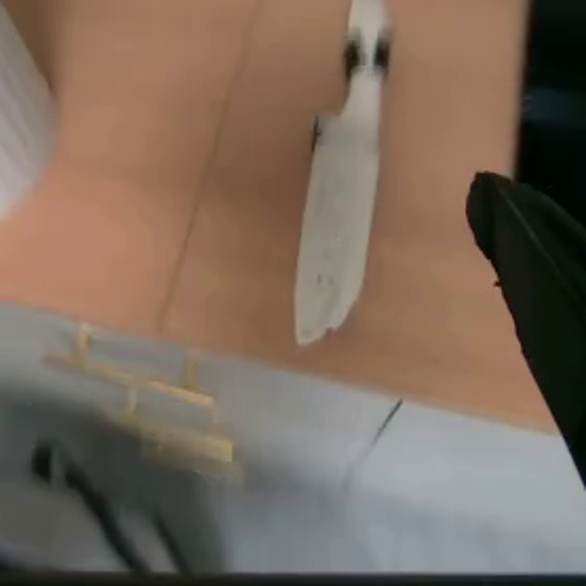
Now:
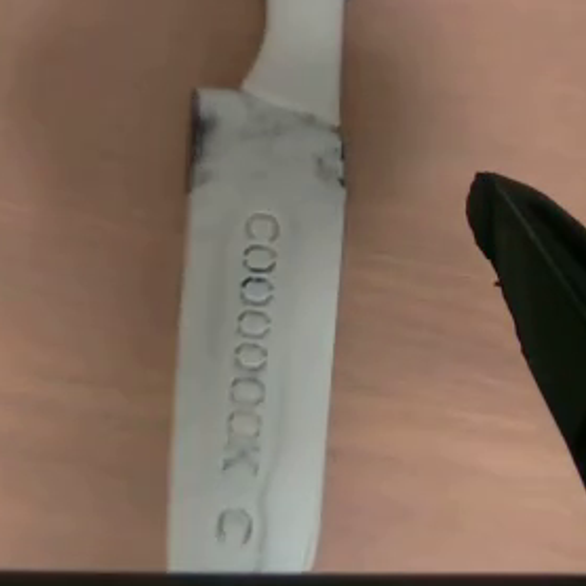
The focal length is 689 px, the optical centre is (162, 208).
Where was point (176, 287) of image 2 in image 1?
[298, 203]
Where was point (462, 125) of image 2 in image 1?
[441, 144]
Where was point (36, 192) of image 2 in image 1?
[234, 160]
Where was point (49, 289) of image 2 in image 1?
[237, 200]
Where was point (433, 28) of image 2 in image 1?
[429, 103]
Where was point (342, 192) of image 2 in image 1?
[379, 165]
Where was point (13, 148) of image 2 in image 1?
[224, 141]
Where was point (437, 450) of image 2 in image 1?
[421, 280]
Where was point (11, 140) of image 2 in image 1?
[224, 138]
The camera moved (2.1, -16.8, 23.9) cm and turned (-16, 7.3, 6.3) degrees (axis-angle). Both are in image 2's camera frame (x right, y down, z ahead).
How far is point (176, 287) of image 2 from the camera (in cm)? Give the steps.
Match in image 1: (298, 203)
Lens distortion: small
Without the rotation = (298, 203) rotated by (16, -7.3, -6.3) degrees = (200, -4)
Disparity in y = -4 - 287 = -291 px
Pixels from centre = -4 - 208 = -212 px
Depth = (focal length * move down - pixels from centre * move ahead) / disparity = (689 * (-16.8) - (-212) * 23.9) / (-291) = (-11575.2 - (-5066.8)) / (-291) = -6508.4 / (-291) = 22.4 cm
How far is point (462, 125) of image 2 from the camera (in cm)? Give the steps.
Match in image 1: (441, 144)
Lens distortion: small
Without the rotation = (441, 144) rotated by (16, -7.3, -6.3) degrees = (340, -81)
Disparity in y = -81 - 125 = -206 px
Pixels from centre = -81 - 208 = -289 px
Depth = (focal length * move down - pixels from centre * move ahead) / disparity = (689 * (-16.8) - (-289) * 23.9) / (-206) = (-11575.2 - (-6907.1)) / (-206) = -4668.1 / (-206) = 22.7 cm
